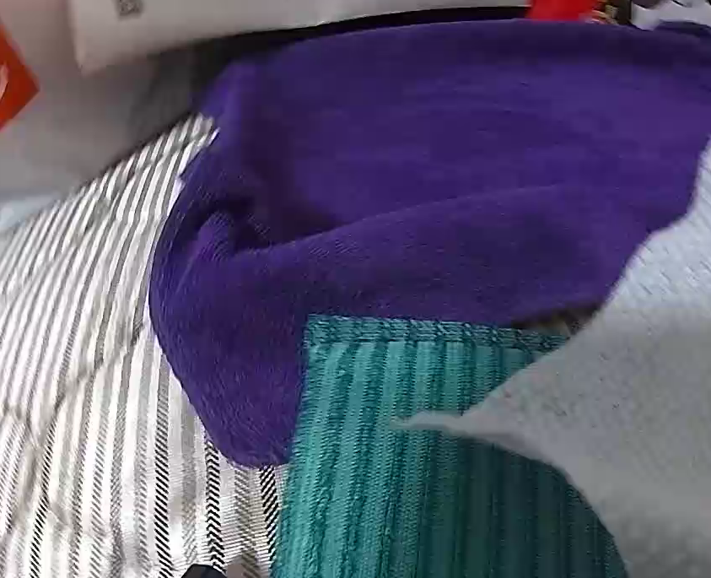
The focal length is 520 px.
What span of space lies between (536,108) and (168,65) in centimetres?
21.6

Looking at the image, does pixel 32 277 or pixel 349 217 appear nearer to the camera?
pixel 349 217

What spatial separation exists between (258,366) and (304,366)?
1.3cm

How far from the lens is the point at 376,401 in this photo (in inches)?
4.83

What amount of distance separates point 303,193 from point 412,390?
111 millimetres

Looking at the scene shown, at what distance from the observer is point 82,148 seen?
269 mm

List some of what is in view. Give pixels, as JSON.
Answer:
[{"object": "purple towel", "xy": [475, 191]}]

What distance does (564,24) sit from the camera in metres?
0.28

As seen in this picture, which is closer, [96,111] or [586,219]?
[586,219]

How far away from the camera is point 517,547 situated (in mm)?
95

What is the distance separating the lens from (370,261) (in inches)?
5.13

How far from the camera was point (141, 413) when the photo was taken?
0.500 ft

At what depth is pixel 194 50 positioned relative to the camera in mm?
290

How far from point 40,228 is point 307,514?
0.828ft

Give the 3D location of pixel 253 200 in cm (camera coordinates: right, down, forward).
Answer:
(-3.1, -2.8, 15.4)

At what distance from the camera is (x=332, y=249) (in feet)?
0.43

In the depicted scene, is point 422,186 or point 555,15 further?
point 555,15

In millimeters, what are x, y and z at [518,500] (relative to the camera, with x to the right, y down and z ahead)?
(35, 46, 102)
